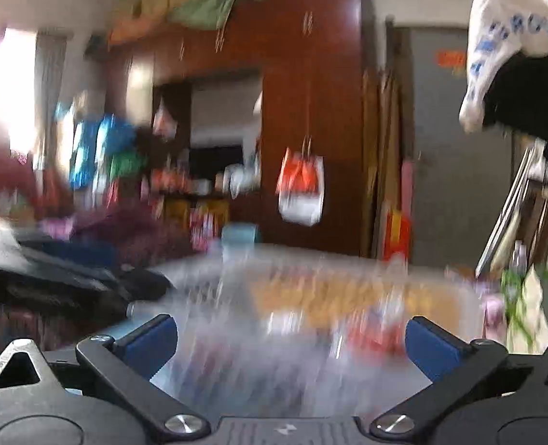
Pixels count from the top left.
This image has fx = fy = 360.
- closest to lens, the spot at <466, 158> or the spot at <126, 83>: the spot at <466, 158>
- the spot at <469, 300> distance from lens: 0.9 ft
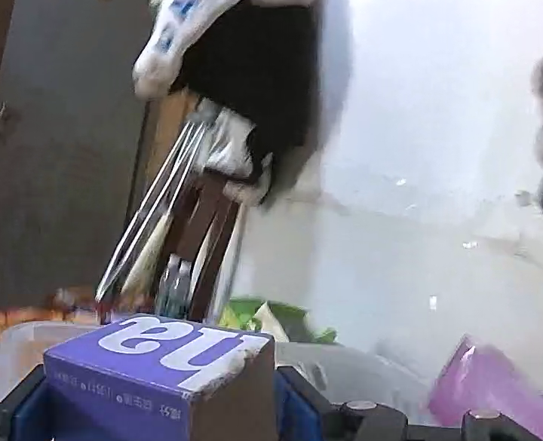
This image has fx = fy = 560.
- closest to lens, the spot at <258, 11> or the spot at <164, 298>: the spot at <258, 11>
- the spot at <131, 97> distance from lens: 8.9 ft
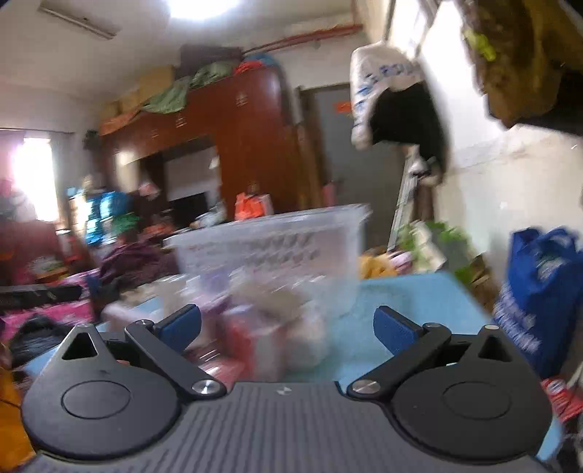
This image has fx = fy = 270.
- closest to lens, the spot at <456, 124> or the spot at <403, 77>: the spot at <456, 124>
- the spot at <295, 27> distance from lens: 8.4 ft
